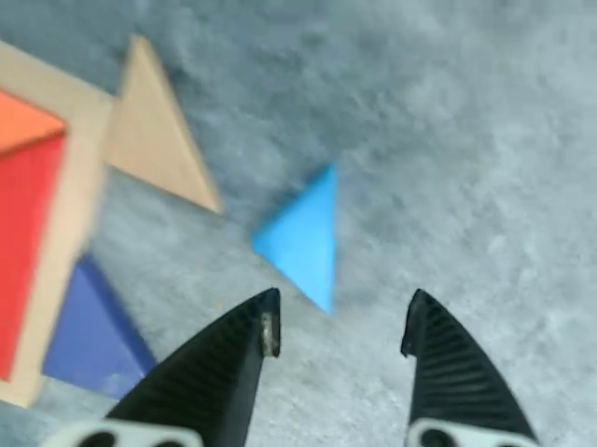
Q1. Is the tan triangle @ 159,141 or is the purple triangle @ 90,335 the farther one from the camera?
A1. purple triangle

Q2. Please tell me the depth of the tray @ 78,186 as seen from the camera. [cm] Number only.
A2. 11.8

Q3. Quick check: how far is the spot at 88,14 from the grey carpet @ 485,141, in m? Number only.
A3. 0.112

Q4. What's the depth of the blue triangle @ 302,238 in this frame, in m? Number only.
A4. 0.122

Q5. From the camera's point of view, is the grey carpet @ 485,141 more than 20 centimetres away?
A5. No

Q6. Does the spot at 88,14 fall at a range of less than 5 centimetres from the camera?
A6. No

